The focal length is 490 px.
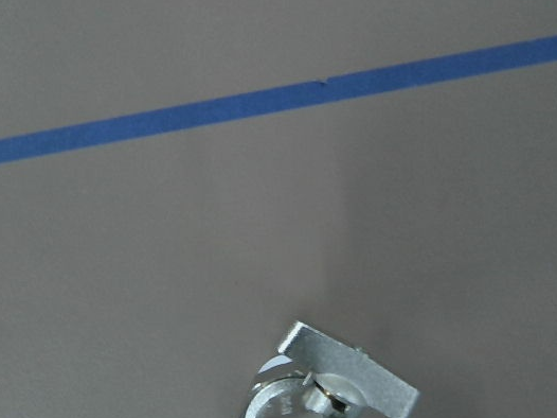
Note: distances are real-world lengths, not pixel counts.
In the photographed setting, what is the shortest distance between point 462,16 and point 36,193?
195 millimetres

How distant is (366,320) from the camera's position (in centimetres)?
21.5

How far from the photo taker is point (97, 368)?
21.6 centimetres

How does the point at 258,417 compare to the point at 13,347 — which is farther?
the point at 13,347

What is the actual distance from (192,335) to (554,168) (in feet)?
0.561

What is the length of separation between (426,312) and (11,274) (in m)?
0.182

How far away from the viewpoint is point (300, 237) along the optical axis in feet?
0.696

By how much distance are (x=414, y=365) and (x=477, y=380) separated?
0.093 feet

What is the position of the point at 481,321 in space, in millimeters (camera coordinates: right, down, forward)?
(88, 49, 216)

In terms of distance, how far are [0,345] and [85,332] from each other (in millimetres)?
39

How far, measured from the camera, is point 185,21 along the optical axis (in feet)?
0.673

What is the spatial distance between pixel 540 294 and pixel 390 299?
6.5 centimetres

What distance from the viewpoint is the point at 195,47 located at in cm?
20.6

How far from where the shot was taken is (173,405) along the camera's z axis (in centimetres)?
21.8

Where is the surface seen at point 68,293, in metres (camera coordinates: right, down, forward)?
(-0.092, 0.037, 0.213)

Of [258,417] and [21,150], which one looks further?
[21,150]

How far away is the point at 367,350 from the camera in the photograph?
0.711 feet

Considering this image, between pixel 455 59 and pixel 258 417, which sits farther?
pixel 455 59

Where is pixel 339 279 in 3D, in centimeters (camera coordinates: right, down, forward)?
(2.6, 3.1, 21.4)

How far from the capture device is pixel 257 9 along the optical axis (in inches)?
8.07

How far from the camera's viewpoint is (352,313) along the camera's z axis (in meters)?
0.215
